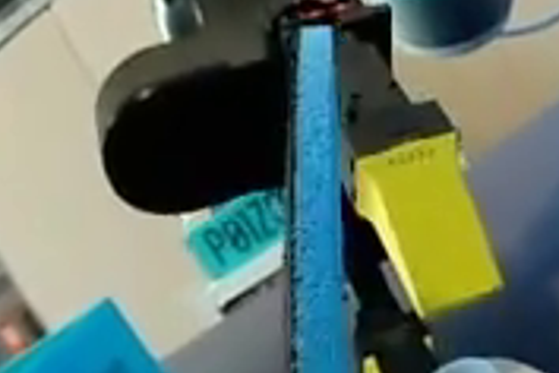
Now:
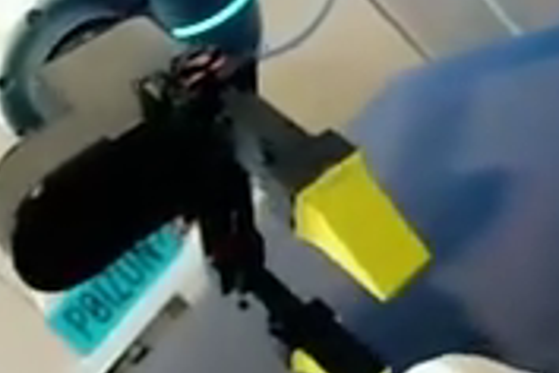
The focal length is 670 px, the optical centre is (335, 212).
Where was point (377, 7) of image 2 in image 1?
out of view
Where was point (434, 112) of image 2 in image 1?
out of view
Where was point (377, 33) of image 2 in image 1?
out of view
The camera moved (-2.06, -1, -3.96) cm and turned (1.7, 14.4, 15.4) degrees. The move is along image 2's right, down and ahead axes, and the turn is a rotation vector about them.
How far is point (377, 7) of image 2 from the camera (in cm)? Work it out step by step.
In image 1: out of view, so can't triangulate
Estimated depth ≈ 214.4 cm
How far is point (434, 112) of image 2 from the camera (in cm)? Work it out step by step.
In image 1: out of view, so can't triangulate
Estimated depth ≈ 73.7 cm
